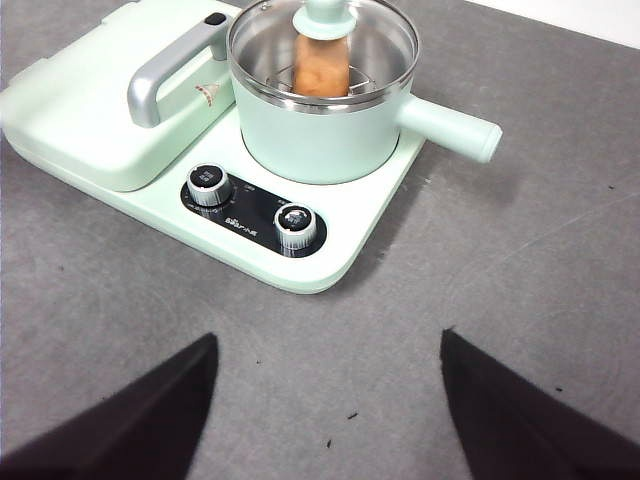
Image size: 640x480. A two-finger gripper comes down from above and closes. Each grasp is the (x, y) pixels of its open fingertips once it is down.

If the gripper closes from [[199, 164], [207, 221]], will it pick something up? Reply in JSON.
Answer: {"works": true}

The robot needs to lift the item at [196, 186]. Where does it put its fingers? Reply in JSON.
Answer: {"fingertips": [[185, 162], [218, 227]]}

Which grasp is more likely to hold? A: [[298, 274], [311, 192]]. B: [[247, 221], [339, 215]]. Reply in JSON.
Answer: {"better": "B", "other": "blocked"}

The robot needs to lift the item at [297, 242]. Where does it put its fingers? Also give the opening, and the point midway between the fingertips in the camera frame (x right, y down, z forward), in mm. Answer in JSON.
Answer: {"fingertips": [[262, 230], [329, 229]], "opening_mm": 54, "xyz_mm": [-26, -7, 365]}

